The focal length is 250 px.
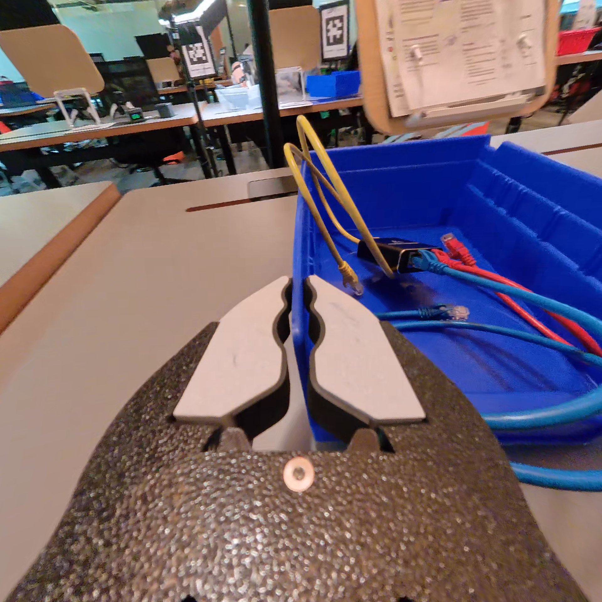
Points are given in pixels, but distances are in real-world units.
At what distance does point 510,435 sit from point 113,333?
32.0cm

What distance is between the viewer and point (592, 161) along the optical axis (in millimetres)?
463

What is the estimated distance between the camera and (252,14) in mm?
581

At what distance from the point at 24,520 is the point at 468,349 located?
1.023 ft

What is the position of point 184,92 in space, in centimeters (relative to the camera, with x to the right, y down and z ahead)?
(-140.7, -252.0, 306.0)

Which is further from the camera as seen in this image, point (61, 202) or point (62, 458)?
point (61, 202)

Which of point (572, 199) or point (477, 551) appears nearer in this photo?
point (477, 551)

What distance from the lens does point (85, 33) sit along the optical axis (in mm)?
3624

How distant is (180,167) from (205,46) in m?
1.554

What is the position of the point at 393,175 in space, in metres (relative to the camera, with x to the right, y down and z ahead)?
(0.110, -0.149, 0.301)

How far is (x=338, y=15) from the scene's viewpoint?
186.7 cm

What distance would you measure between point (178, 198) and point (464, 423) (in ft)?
1.903

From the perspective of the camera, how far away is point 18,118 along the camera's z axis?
10.357ft

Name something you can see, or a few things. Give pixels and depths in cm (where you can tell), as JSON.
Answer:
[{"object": "beige table", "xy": [146, 277], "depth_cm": 32.0}, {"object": "yellow cord", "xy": [325, 202]}, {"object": "blue bin", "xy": [407, 182], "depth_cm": 30.4}, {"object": "blue cord", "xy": [488, 286]}, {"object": "small black switch", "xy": [387, 250]}, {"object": "loose blue plug", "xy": [446, 312], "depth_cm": 21.4}]

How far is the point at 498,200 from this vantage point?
25.9 centimetres

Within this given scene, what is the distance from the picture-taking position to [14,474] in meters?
0.167

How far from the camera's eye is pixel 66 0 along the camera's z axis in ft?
12.164

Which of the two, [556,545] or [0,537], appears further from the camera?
[0,537]
